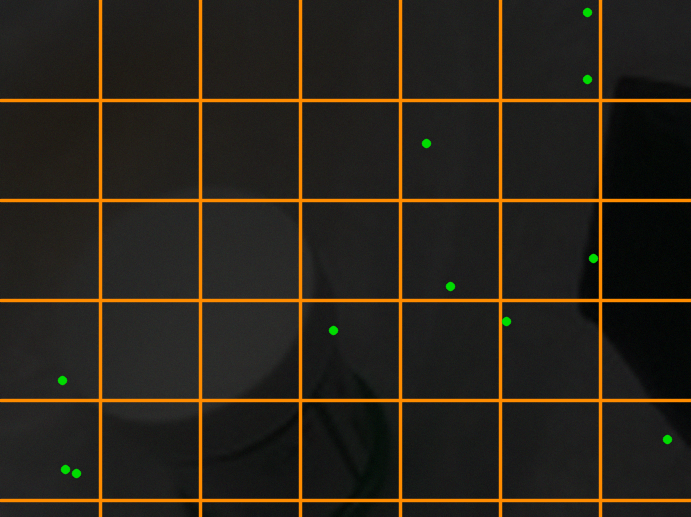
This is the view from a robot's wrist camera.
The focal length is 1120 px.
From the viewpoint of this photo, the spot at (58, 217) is 0.248 metres away.
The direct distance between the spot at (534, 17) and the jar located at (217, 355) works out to 0.130 metres.
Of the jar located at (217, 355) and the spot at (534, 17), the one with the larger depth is the spot at (534, 17).
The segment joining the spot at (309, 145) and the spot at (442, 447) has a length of 0.077 metres.
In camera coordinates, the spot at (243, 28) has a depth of 0.271 metres.
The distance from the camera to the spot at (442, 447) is 0.198 metres.
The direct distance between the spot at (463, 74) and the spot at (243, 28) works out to 0.058 metres.
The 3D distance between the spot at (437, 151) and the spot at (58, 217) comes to 0.086 metres.
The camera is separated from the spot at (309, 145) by 0.243 metres.
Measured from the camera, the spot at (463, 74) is 0.246 metres away.
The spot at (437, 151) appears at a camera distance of 0.235 metres.
